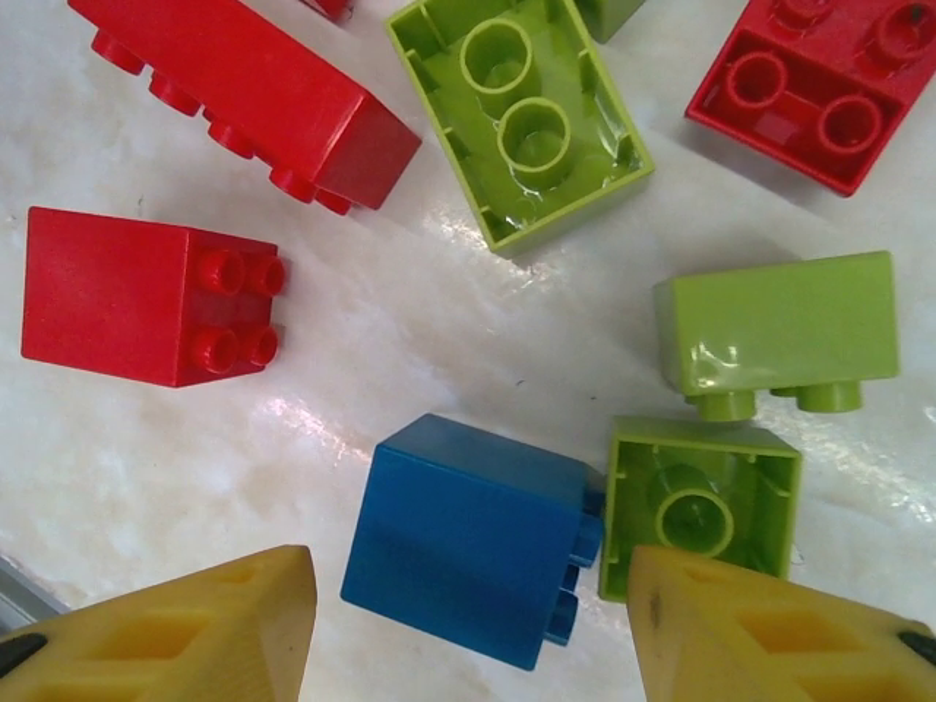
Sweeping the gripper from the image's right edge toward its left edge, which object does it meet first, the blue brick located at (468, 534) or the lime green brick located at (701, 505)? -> the lime green brick
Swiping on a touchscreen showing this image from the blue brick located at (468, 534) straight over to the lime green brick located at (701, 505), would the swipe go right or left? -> right
